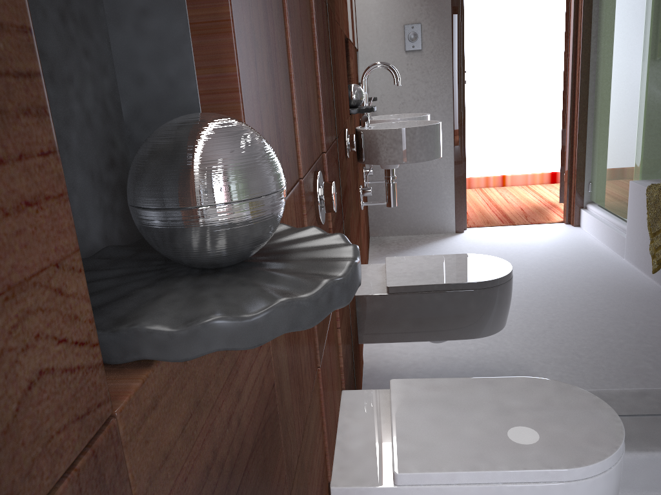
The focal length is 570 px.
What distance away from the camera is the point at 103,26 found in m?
0.51

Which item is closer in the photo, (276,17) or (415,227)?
(276,17)

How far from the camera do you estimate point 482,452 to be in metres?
1.02

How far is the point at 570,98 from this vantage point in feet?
4.52

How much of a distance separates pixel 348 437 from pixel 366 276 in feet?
1.68

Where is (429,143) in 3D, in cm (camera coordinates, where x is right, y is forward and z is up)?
(25, 143, 26)

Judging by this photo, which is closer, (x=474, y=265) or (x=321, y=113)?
(x=321, y=113)

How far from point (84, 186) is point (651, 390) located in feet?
5.29

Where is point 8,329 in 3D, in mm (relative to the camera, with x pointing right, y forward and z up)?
(-107, 190, -27)

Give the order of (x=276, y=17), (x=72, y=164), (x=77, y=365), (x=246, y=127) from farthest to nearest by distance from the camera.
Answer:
(x=276, y=17), (x=72, y=164), (x=246, y=127), (x=77, y=365)

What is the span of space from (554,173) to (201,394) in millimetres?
1267

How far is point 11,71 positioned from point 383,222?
133cm

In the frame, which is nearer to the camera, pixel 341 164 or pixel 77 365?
pixel 77 365

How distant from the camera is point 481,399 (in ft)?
3.88

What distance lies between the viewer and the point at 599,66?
135cm

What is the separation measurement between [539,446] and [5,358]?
3.33 feet

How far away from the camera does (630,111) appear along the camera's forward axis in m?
1.37

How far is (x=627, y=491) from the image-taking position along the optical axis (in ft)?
4.87

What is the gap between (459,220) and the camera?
148cm

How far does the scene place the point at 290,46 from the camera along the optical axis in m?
0.81

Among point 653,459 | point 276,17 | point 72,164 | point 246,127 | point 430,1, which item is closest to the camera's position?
point 246,127

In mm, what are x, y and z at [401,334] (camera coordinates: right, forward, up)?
(196, 1587, -242)

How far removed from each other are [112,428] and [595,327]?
1.52m
